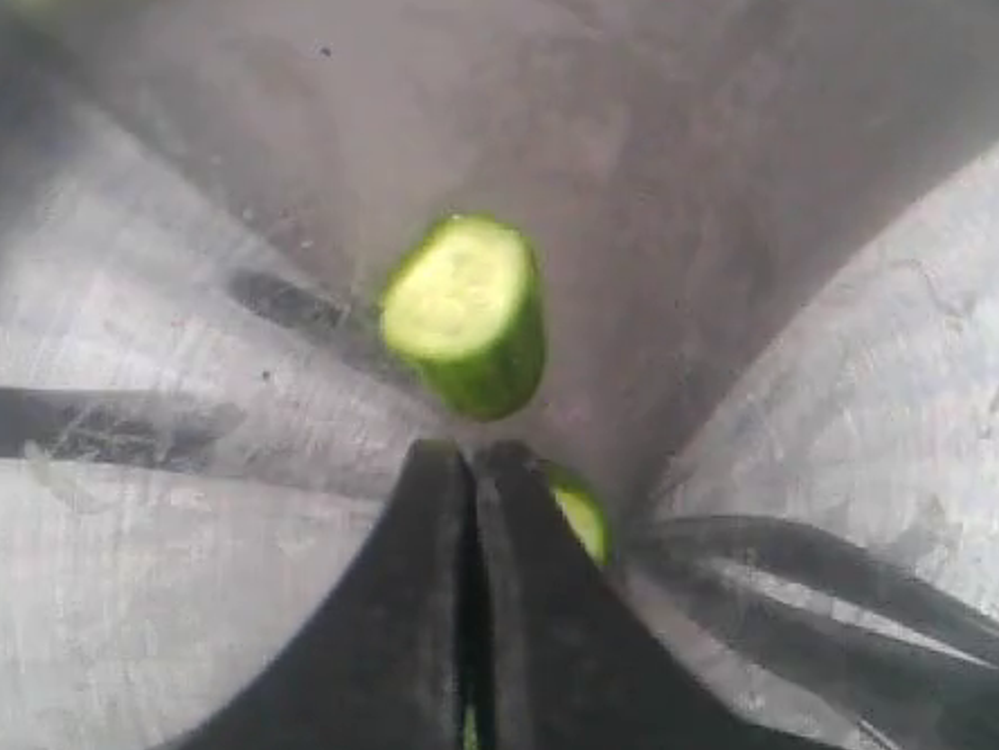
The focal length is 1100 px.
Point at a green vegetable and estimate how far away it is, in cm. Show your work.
Location: (462, 309)
Edges: (415, 249), (540, 375)
Apparent span = sqrt((540 - 415)^2 + (375 - 249)^2) = 177 px
True span ≈ 2.7 cm
Distance from the camera = focal length * true span / apparent span = 1100 * 2.7 / 177 = 16.8 cm
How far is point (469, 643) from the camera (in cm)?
9.0
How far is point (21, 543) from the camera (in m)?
0.153
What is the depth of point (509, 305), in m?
0.154
